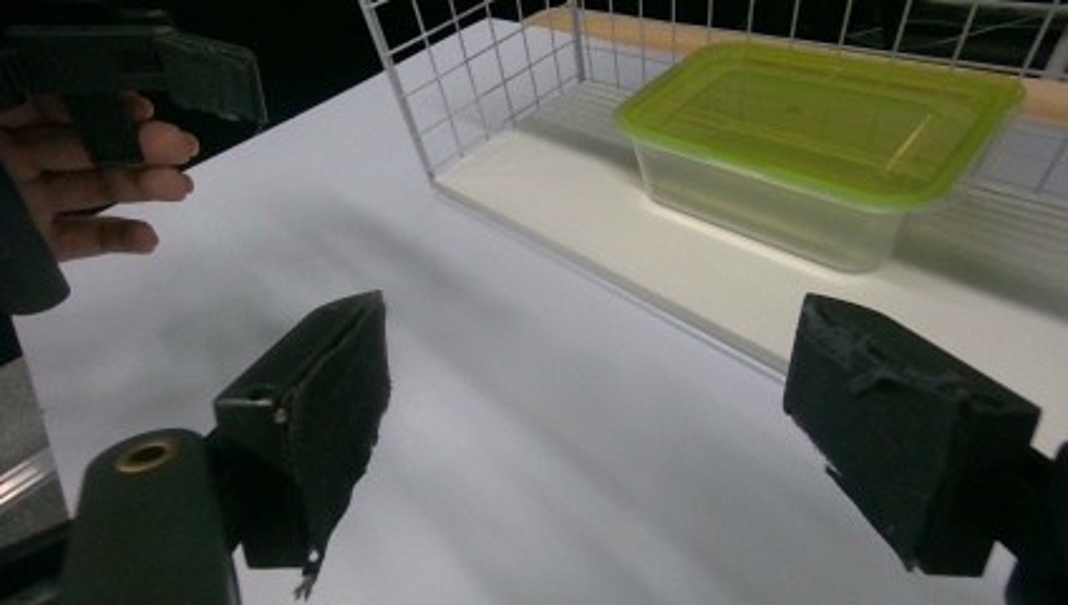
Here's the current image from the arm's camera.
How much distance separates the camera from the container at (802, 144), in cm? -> Estimated at 31.2cm.
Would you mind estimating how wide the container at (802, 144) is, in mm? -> Just about 139mm.
